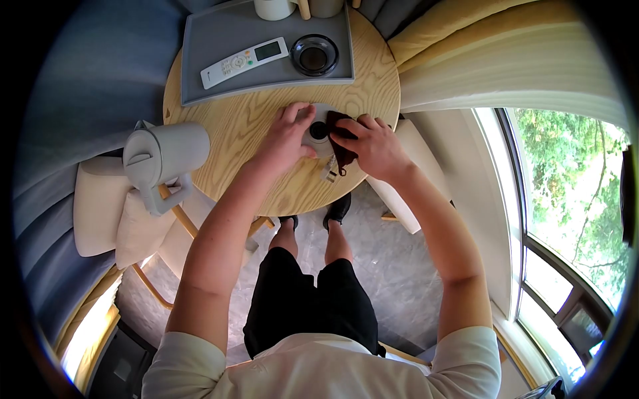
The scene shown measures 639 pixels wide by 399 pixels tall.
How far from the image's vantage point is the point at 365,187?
1245mm

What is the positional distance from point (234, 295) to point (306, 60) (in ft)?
5.898

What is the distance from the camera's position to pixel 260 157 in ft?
1.059

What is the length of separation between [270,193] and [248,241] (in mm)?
495

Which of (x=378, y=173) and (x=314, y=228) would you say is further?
(x=314, y=228)

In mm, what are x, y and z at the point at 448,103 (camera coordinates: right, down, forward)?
(346, -264, 453)

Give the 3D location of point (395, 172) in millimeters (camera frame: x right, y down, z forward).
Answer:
(122, -43, 337)

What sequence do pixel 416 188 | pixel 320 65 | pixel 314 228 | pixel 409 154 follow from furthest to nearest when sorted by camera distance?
pixel 314 228, pixel 409 154, pixel 320 65, pixel 416 188

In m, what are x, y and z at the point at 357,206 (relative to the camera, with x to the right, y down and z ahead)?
(0.205, 0.054, 1.276)

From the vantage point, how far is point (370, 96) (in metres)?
0.413

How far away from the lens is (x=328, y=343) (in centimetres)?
33.4

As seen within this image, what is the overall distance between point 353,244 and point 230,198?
1163 millimetres

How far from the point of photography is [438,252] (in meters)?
0.313

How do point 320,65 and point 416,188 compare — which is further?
point 320,65

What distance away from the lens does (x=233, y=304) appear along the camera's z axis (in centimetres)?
156.8

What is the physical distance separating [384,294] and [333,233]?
925 millimetres

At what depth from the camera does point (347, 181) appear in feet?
1.564

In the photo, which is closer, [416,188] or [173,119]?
[416,188]

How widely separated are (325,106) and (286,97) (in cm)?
8.7

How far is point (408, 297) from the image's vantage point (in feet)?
5.396

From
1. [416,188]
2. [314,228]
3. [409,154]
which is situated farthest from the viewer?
[314,228]

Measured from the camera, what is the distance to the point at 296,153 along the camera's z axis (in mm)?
365

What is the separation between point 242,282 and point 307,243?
2.147ft
